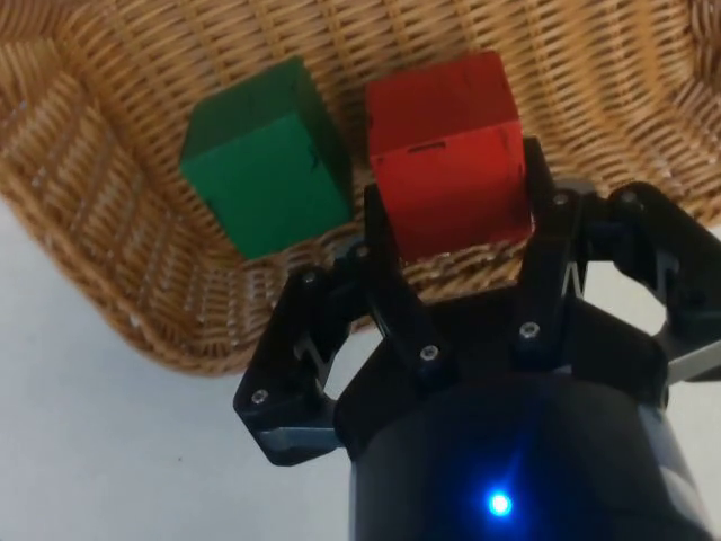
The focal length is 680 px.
Depth of the spot at x=157, y=400 from the viewer? Tell me briefly. Its depth is about 431 mm.
Depth of the green block at x=265, y=158 from the viewer? Tell me briefly. Its depth is about 248 mm.
Depth of the spot at x=451, y=502 from the viewer? Tell me briefly. Its depth is about 104 mm.
